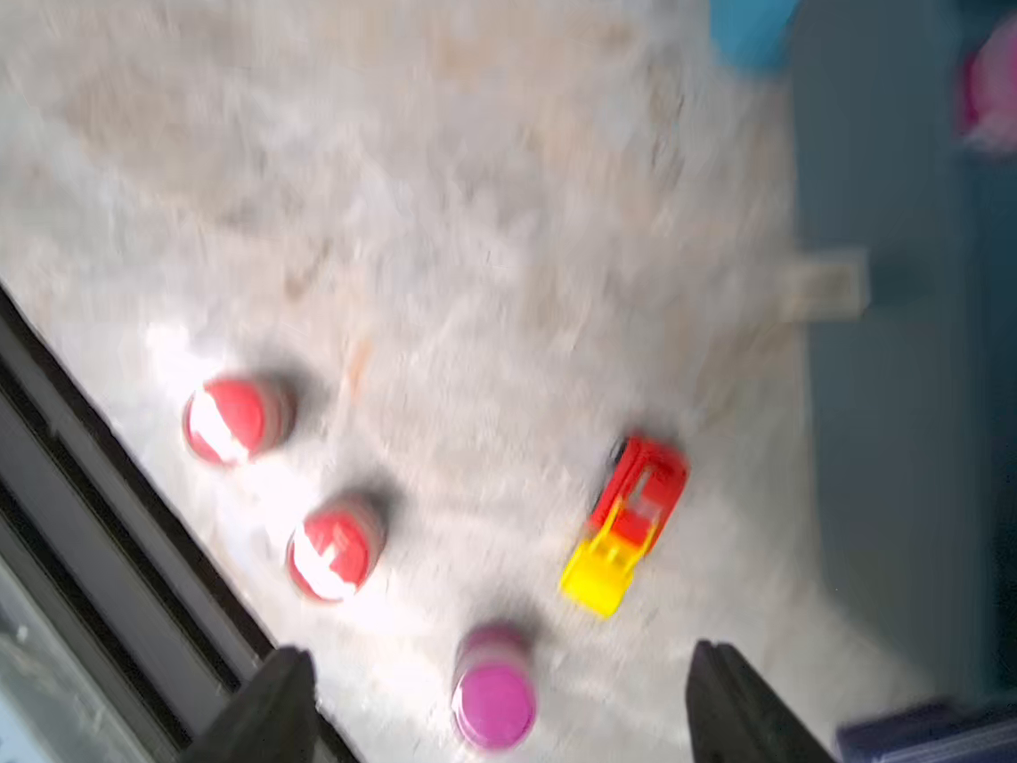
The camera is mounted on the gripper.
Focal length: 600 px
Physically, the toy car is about 7.1 cm in length.
